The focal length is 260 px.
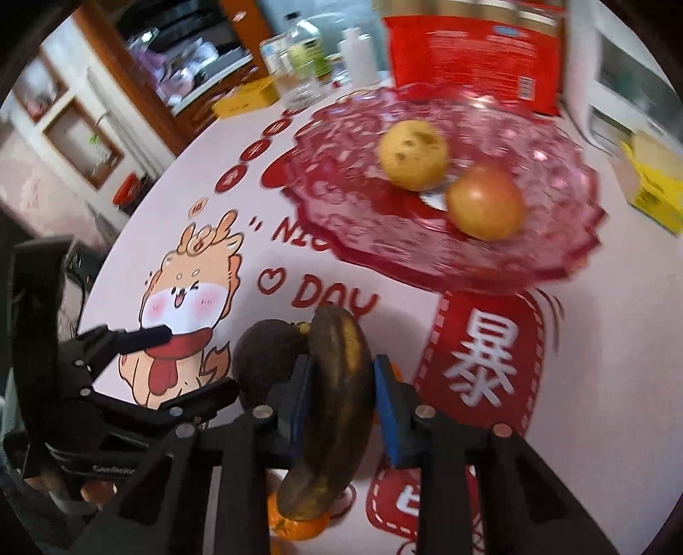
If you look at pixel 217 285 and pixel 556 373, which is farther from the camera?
pixel 217 285

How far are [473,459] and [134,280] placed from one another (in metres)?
0.456

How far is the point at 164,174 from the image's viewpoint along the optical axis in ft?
1.519

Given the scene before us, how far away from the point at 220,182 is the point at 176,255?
0.444ft

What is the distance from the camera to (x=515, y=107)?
179 millimetres

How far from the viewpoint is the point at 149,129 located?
847mm

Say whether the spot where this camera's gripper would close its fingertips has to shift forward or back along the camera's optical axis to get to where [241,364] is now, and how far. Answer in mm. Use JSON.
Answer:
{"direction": "forward", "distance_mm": 30}

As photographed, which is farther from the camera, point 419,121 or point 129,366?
point 129,366

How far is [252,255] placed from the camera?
0.259m

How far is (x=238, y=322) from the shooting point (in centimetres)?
22.9

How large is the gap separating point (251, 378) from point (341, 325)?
0.072 meters

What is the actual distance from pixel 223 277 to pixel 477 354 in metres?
0.249

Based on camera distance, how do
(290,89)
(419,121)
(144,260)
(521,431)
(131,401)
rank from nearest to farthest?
(521,431)
(419,121)
(131,401)
(144,260)
(290,89)

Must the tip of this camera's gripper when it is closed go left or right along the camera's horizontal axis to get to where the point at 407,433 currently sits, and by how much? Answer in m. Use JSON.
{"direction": "right", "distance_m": 0.019}

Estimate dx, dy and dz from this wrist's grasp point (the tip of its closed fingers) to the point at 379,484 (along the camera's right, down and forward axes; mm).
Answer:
(25, 97, 16)

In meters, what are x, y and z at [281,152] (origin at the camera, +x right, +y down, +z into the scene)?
(-0.089, -0.207, 0.335)

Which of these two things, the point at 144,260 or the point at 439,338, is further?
the point at 144,260

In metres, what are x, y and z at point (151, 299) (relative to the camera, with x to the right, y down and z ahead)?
(-0.258, 0.007, 0.283)

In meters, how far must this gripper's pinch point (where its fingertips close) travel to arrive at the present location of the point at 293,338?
0.047

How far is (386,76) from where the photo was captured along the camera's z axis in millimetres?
394

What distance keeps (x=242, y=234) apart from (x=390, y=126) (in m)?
0.211

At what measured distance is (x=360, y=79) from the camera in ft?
1.234

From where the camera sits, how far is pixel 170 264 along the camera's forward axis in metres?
0.298

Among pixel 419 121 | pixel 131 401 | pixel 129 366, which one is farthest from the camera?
pixel 129 366

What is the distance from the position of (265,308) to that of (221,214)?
170 millimetres

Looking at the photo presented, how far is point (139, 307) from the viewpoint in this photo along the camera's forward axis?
0.938 ft

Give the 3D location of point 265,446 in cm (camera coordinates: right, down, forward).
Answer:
(-2.3, 4.7, 6.7)
